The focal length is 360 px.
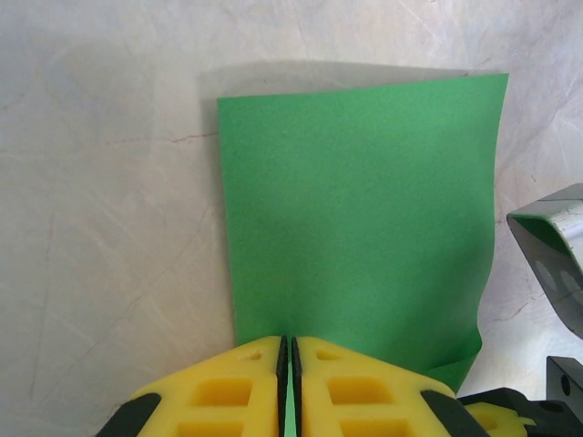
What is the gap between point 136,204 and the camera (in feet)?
0.220

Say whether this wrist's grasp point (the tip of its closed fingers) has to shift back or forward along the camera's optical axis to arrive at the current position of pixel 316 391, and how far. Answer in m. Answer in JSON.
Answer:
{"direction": "back", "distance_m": 0.029}

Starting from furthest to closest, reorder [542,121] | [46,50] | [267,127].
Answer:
1. [542,121]
2. [267,127]
3. [46,50]

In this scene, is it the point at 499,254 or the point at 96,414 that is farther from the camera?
the point at 499,254

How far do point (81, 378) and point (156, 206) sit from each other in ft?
0.122

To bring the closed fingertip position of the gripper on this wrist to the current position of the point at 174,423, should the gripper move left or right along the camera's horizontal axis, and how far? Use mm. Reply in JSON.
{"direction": "left", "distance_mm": 19}

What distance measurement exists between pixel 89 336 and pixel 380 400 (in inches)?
2.27

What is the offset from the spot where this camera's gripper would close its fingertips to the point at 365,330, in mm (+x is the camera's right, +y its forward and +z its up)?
(24, 18, 1)

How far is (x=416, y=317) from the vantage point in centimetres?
12.3

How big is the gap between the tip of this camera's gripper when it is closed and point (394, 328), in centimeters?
4.3

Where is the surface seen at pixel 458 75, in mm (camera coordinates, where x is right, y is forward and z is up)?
(49, 101, 41)

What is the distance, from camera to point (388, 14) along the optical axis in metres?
0.084

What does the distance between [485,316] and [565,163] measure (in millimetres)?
71

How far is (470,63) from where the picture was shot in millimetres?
102

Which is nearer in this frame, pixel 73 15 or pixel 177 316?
pixel 73 15

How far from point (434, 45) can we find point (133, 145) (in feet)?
0.263

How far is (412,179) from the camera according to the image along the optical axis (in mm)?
104

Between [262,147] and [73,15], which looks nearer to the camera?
[73,15]

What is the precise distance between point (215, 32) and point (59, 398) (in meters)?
0.076

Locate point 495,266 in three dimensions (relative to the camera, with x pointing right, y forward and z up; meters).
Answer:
(0.081, 0.138, -0.018)

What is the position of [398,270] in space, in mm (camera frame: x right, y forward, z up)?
(35, 112, -16)

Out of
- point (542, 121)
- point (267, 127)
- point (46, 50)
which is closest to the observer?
point (46, 50)

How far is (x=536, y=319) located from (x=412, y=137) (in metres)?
0.132

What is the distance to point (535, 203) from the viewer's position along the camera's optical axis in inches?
4.11

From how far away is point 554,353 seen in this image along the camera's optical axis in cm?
19.3

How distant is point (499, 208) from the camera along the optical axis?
0.129m

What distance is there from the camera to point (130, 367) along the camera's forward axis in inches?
2.93
